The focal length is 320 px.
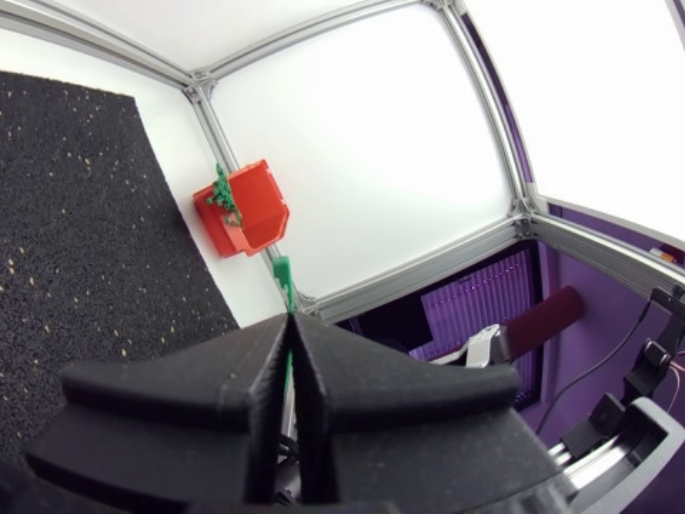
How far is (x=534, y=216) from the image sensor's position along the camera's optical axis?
32.17 inches

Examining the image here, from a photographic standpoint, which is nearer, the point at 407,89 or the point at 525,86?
the point at 525,86

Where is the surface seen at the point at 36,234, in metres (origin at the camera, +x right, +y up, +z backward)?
(-0.240, 0.012, -0.171)

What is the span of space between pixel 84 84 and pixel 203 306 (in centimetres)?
35.8

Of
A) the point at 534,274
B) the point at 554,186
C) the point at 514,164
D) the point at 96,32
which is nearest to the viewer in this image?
the point at 96,32

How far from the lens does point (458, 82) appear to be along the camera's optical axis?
77.4 cm

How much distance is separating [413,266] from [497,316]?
259.8cm

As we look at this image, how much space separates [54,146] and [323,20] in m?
0.732

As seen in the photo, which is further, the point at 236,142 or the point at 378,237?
the point at 378,237

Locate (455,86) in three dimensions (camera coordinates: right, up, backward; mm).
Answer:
(335, 461, -778)

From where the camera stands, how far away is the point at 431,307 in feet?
9.560

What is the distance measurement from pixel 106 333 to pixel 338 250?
70.7 centimetres

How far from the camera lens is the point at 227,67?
694mm

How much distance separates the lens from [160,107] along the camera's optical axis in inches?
20.11

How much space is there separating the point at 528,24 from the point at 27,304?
0.910 metres

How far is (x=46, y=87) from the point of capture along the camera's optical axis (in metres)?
0.195

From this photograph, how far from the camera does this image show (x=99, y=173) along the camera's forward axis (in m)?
0.274

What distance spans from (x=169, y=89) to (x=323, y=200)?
0.486 m

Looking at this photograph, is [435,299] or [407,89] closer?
[407,89]

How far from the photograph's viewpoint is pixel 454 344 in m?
3.065

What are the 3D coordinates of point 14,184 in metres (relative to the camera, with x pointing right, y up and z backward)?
(-0.256, 0.053, -0.152)

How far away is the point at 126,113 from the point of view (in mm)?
358

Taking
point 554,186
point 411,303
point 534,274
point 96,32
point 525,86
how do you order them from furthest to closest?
1. point 534,274
2. point 411,303
3. point 554,186
4. point 525,86
5. point 96,32
